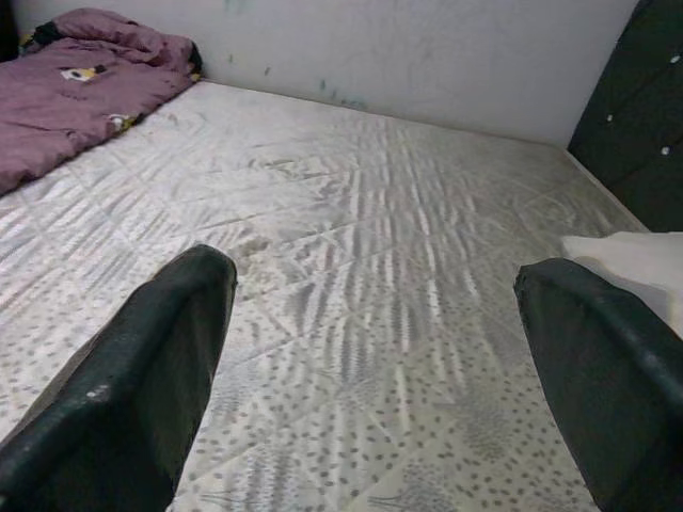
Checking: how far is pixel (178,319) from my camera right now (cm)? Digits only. 7
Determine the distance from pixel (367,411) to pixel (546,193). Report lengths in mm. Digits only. 895
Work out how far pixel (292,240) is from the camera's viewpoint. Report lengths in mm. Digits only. 771
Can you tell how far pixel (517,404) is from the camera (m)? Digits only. 0.56
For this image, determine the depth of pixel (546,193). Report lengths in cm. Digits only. 115
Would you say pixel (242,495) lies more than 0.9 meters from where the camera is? No
